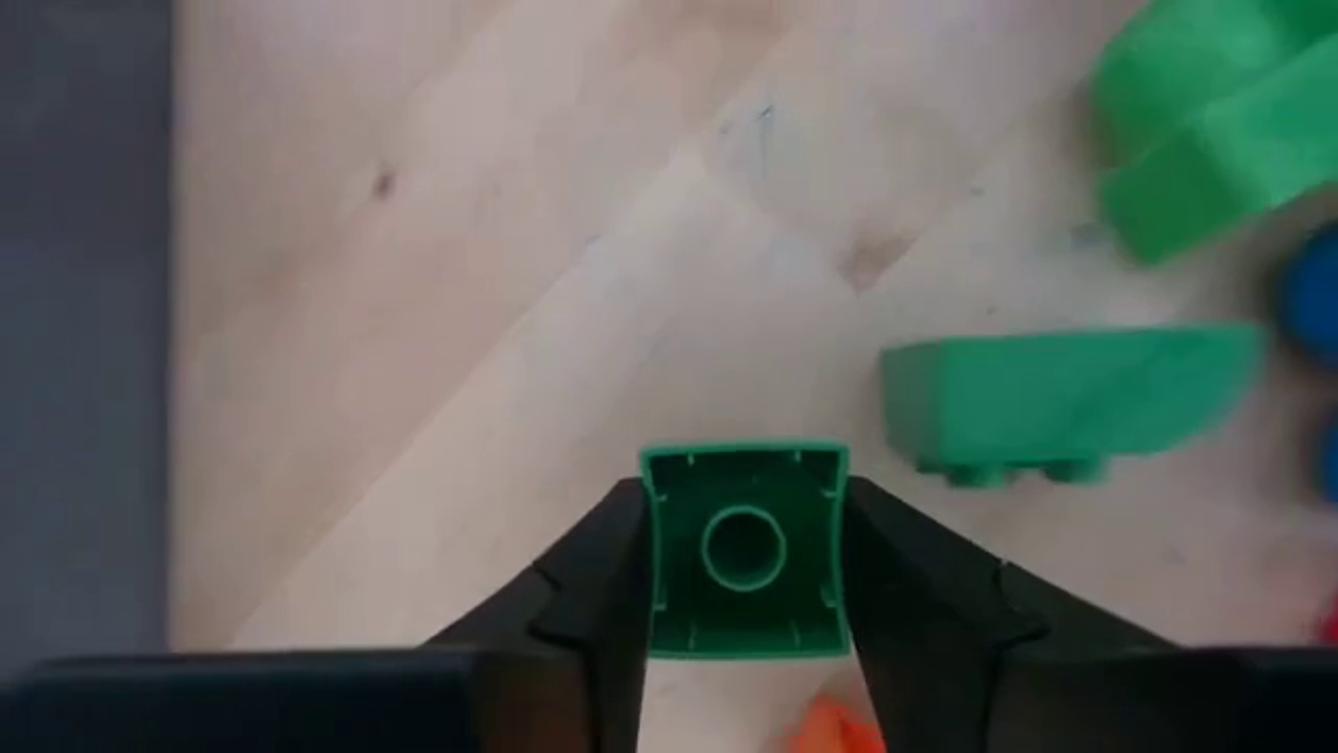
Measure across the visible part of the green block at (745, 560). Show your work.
Physical size ≈ 3.0 cm
Edge pixels: (744, 444), (746, 657)
Apparent size = sqrt((746 - 744)^2 + (657 - 444)^2) = 213 px
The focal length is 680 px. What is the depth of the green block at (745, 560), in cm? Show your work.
Distance = focal length * physical size / apparent size = 680 * 3.0 / 213 = 9.6 cm
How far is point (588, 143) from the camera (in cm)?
13.1
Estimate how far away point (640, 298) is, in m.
0.130
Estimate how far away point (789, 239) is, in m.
0.130
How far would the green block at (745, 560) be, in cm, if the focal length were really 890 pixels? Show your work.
Distance = focal length * physical size / apparent size = 890 * 3.0 / 213 = 12.5 cm
